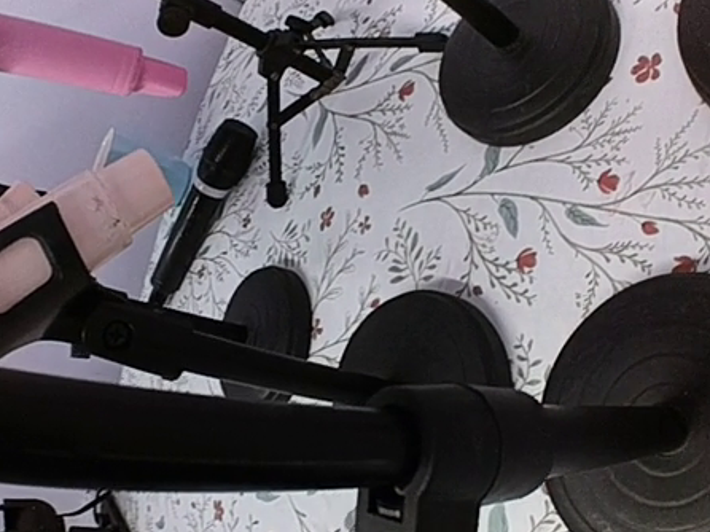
closer to viewer the surface at (266, 357) vs the surface at (502, 317):
the surface at (266, 357)
lens-to-surface at (650, 39) distance:
218 millimeters
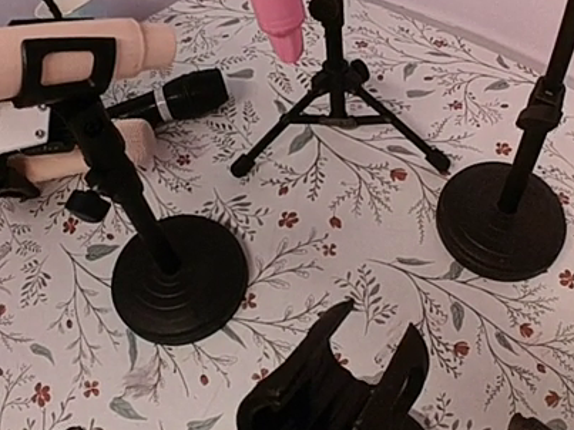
closer to viewer the surface at (26, 67) vs the surface at (420, 194):
the surface at (26, 67)
lens-to-surface at (268, 348) distance:
341 millimeters
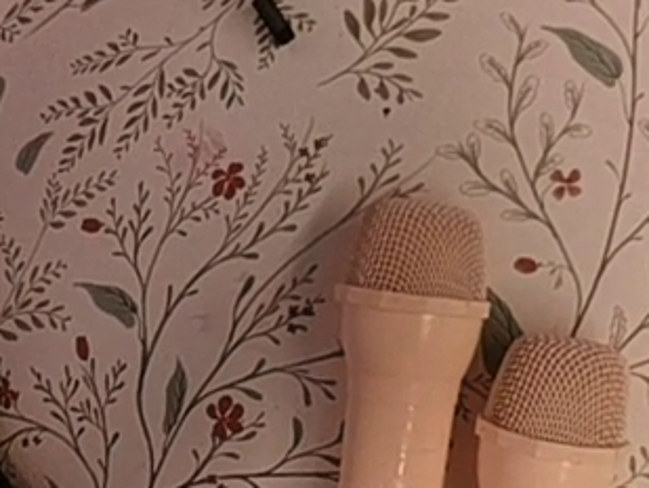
closer to viewer the surface at (616, 171) vs the surface at (17, 486):
the surface at (616, 171)
lens-to-surface at (519, 440) distance:
196 millimeters
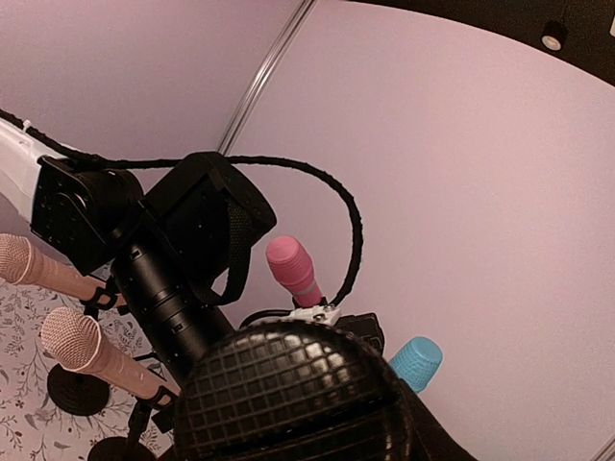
closer to viewer the surface at (365, 154) vs the surface at (559, 217):
the surface at (559, 217)
lens-to-surface at (575, 262) distance:
441 millimeters
